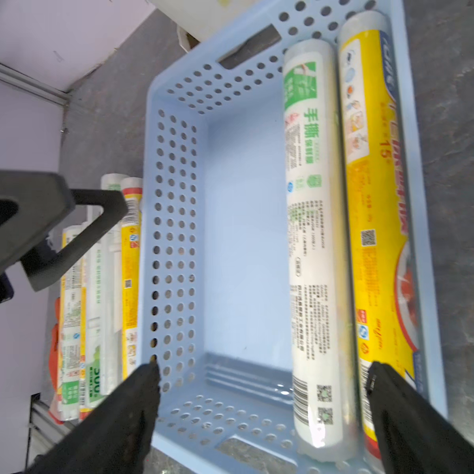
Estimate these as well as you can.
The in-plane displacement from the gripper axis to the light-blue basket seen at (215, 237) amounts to 5.6 cm left and 6.3 cm down.
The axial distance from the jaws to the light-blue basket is 22.4 cm.
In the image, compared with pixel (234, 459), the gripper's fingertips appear higher.
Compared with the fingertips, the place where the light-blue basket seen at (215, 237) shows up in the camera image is higher.
